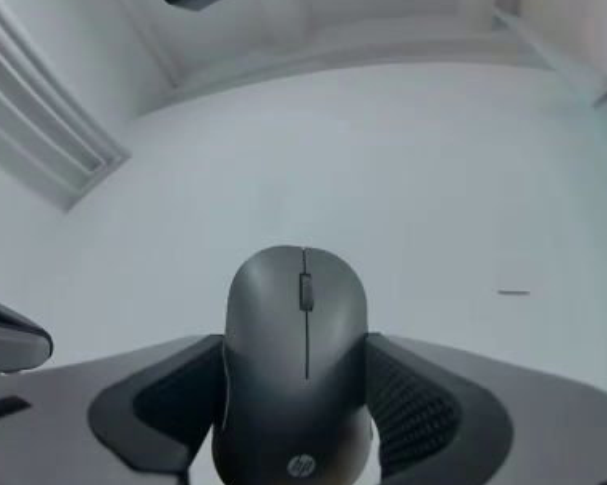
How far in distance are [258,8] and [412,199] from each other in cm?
176.2

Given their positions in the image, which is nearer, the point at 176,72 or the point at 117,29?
the point at 117,29

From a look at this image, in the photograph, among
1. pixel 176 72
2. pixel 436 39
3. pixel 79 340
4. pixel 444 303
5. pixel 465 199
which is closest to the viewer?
pixel 444 303

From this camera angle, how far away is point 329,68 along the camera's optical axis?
4.030ft

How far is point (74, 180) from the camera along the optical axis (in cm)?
115.7

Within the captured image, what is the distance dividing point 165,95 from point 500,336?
8.354 feet

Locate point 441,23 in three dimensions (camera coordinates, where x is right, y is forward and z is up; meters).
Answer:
(0.977, 1.151, 1.465)

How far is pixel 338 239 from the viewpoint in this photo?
26.75 inches

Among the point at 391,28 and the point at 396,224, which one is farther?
the point at 391,28

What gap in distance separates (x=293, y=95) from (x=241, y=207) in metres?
0.612

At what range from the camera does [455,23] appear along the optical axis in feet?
3.676

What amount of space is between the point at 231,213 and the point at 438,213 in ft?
2.142

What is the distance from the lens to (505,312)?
1.620 ft

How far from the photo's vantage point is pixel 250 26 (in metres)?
1.379

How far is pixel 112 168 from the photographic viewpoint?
1194 mm

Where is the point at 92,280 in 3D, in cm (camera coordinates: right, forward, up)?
(-94.8, 87.9, -19.8)

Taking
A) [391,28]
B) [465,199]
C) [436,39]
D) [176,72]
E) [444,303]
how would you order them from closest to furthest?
1. [444,303]
2. [465,199]
3. [436,39]
4. [391,28]
5. [176,72]

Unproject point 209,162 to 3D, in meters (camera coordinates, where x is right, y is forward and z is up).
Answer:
(-0.406, 0.956, 0.340)

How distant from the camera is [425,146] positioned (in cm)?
72.0

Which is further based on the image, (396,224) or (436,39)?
(436,39)

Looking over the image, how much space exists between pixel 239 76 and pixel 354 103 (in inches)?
42.17

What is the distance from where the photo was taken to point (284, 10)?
1.197 m

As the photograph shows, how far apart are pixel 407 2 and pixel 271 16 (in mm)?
988
